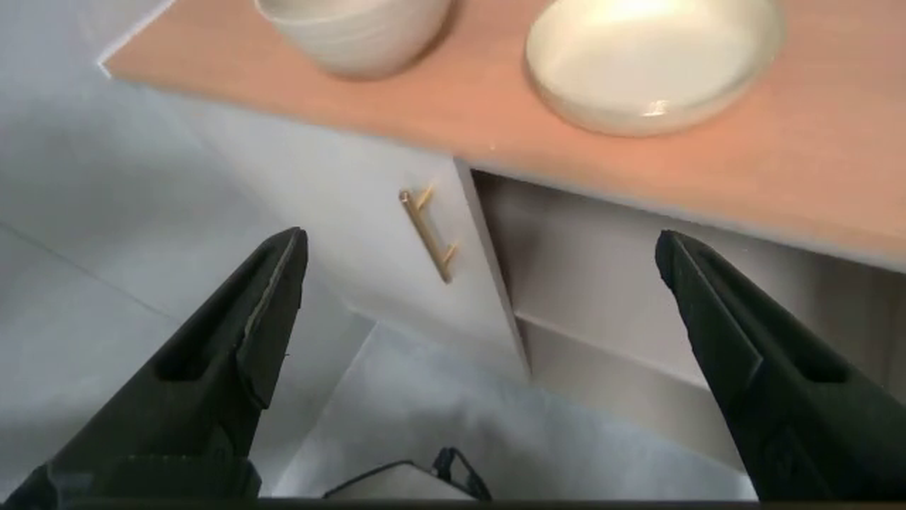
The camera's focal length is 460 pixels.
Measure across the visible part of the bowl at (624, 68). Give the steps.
Actual span ≈ 13.1 cm
Opposite edges: (528, 68), (765, 68)
Span in the image = 765 - 528 = 237 px
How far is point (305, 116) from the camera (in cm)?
38.5
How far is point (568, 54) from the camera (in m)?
0.315
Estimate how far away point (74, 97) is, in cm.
50.2
